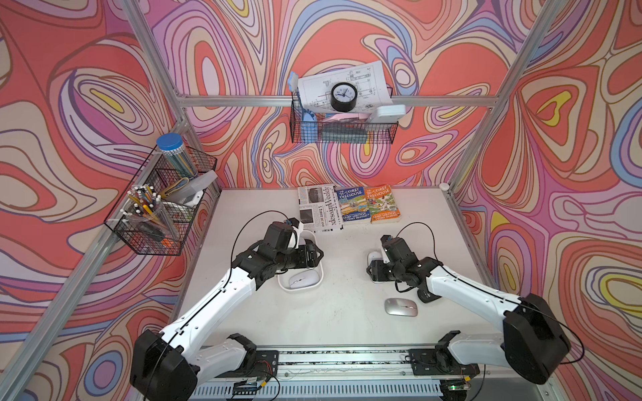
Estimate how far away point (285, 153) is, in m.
1.12
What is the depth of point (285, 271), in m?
0.68
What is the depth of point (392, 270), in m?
0.73
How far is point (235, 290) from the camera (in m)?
0.49
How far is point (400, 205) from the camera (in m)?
1.16
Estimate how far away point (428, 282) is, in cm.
58.8
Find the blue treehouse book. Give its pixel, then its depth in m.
(353, 202), 1.141 m
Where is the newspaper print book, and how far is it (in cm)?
(320, 210), 108.9 cm
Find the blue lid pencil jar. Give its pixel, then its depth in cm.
(181, 162), 74.9 cm
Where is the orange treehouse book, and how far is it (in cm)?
(382, 208), 111.5 cm
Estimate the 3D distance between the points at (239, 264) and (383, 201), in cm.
76.8
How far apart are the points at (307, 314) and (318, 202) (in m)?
0.49
